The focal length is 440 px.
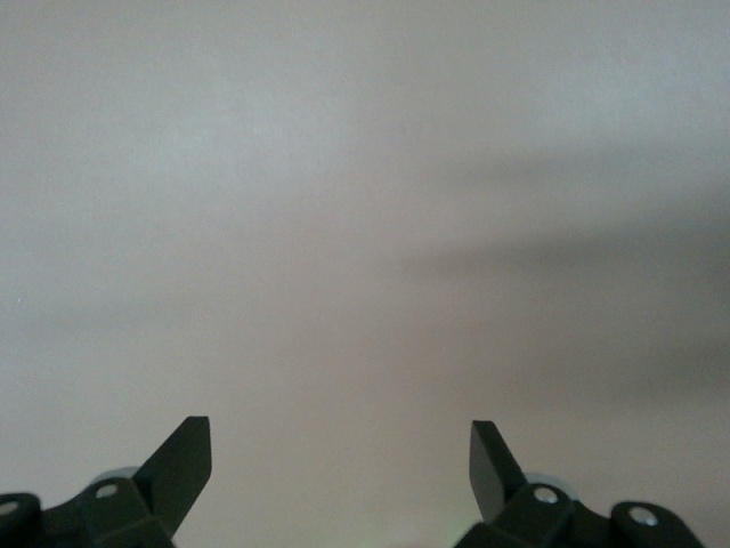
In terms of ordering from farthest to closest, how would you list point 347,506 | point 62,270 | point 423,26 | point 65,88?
1. point 347,506
2. point 62,270
3. point 65,88
4. point 423,26

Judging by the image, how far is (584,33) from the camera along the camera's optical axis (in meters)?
0.45

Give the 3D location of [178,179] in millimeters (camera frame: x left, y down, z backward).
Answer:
(219, -114, -506)

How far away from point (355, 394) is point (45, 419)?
1.415 feet

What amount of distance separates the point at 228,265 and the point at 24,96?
0.29 metres

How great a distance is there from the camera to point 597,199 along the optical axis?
0.49m

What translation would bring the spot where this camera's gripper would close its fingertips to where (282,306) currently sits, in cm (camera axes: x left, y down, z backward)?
(9.5, -2.8, -37.9)

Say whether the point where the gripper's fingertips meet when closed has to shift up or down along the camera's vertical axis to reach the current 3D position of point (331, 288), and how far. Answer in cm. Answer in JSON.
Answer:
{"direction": "up", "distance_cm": 5.1}

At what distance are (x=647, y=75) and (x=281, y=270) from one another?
1.473 ft

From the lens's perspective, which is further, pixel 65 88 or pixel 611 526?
pixel 65 88

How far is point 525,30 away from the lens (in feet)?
1.47

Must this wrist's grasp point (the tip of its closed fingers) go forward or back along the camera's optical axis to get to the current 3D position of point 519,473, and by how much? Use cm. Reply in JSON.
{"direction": "back", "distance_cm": 4.6}

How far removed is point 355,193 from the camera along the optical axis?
0.50m

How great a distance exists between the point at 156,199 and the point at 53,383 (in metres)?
0.30

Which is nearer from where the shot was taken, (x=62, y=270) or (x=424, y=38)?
(x=424, y=38)

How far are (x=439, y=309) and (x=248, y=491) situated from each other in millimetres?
377

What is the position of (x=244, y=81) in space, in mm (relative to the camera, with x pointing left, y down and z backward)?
(134, -213, -475)

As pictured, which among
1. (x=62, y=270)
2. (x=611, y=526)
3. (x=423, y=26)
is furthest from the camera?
(x=62, y=270)

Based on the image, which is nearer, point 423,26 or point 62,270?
point 423,26

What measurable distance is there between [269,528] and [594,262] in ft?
1.88

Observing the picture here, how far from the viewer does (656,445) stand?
0.57 metres

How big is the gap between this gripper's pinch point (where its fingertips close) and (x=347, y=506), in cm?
52.5

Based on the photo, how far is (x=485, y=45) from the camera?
45.5cm

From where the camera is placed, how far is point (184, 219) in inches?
20.43

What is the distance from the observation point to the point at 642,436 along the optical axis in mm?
569

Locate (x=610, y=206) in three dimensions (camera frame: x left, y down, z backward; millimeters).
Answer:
(-272, -82, -493)

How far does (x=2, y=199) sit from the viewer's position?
521 millimetres
